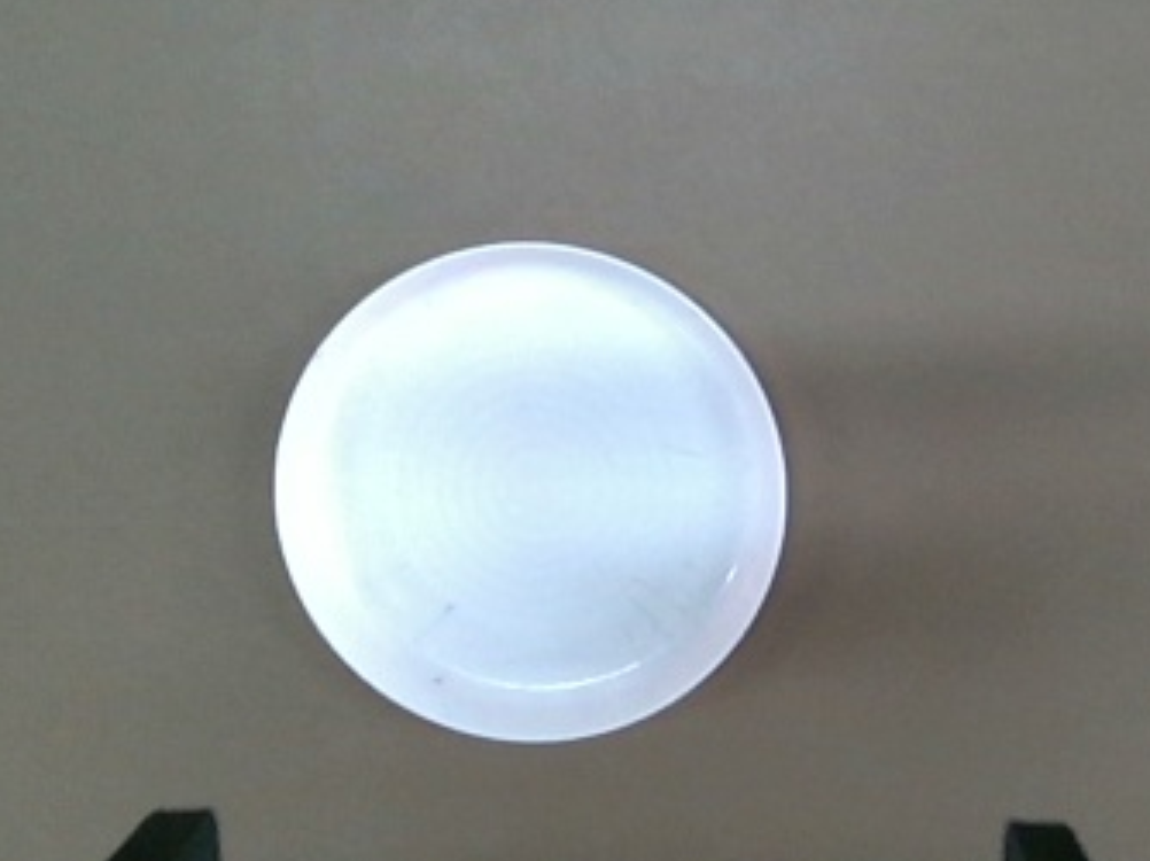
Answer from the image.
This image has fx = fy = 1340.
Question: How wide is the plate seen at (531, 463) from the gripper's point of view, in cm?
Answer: The estimated width of the plate seen at (531, 463) is 18.3 centimetres.

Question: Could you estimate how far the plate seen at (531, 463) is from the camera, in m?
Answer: The depth of the plate seen at (531, 463) is 0.496 metres.

